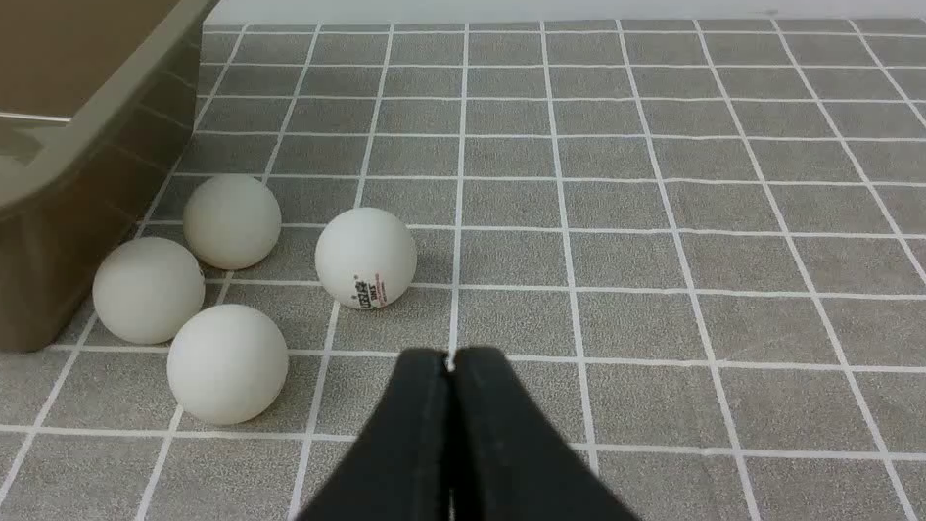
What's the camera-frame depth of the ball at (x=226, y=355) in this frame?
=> 29.1 centimetres
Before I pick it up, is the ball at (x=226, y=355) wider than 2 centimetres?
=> yep
